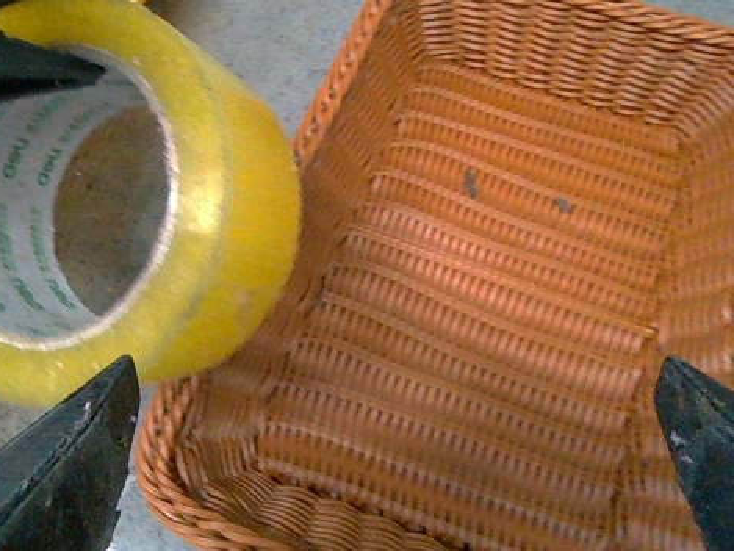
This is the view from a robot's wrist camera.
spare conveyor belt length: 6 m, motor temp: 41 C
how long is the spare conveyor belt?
6 m
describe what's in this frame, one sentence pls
A roll of yellow tape is at the left, next to an empty orange-brown woven basket on a grey surface, with dark gripper parts at the edges.
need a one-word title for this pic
Basket
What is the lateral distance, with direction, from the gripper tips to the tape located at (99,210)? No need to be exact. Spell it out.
left: fifteen centimetres
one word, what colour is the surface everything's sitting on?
Grey
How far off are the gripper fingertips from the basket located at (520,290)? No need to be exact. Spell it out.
twenty-five centimetres
